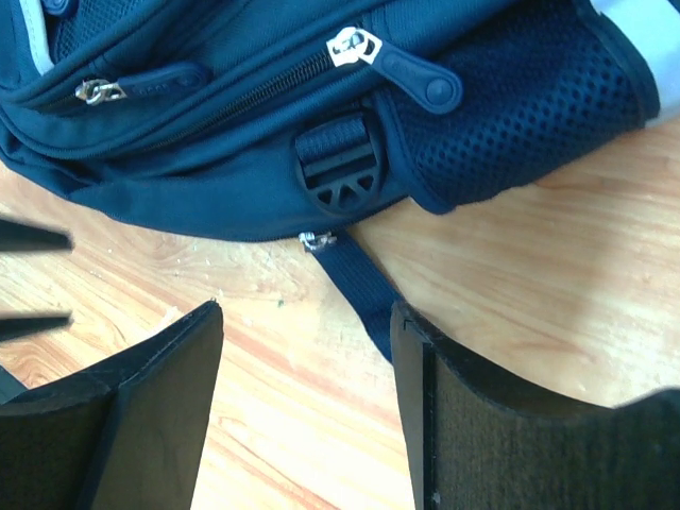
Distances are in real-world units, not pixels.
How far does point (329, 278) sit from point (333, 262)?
1.5 cm

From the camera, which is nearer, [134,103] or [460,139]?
[460,139]

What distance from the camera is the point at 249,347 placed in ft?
0.859

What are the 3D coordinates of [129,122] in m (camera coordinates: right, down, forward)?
(-0.082, -0.051, 0.173)

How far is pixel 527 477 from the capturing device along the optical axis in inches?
2.21

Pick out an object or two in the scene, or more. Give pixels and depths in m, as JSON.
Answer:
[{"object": "bag", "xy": [303, 96], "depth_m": 0.158}, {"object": "dark strap", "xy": [356, 282], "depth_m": 0.226}]

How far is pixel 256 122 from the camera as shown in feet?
0.548

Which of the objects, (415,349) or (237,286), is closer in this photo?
(415,349)

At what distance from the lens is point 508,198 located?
200 millimetres

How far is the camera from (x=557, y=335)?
18.9 cm

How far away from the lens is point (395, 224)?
0.224 meters

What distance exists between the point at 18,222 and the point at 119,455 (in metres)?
0.112

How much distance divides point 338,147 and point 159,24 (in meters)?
0.069

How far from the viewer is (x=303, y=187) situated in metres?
0.166

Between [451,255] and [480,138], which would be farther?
[451,255]

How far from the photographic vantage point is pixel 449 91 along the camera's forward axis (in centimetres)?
13.4

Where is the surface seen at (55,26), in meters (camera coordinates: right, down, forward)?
(-0.102, -0.082, 0.158)

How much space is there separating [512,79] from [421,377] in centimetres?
9.0
